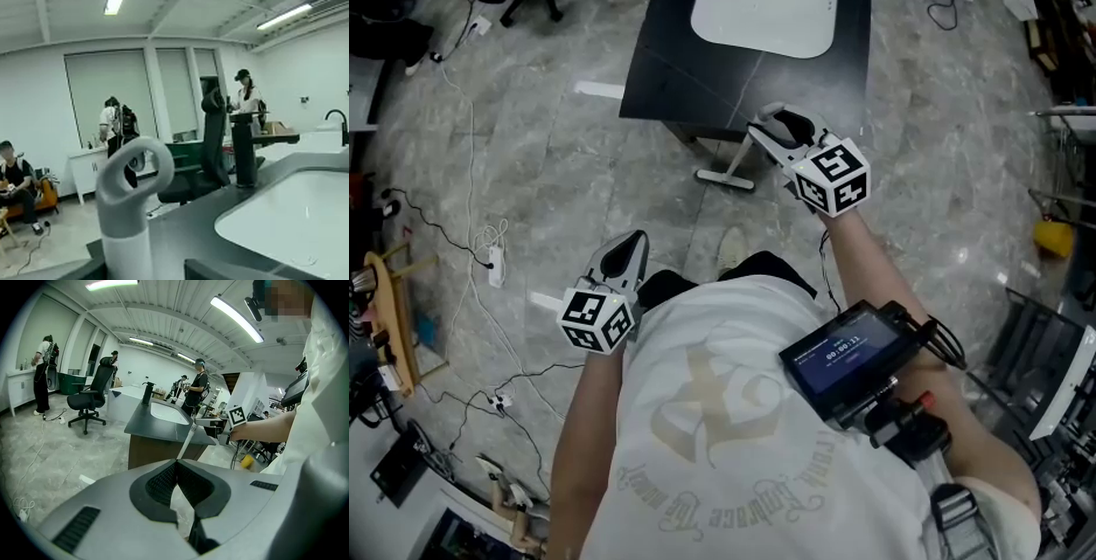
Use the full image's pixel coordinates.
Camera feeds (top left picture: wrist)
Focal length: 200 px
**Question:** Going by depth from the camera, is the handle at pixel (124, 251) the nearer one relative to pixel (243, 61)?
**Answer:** yes

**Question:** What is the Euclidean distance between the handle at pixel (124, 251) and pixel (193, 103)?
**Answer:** 14.3 feet

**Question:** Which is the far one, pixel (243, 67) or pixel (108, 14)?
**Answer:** pixel (243, 67)

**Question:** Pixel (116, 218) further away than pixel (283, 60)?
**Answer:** no

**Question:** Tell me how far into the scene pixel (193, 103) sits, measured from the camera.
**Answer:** 14.2 feet

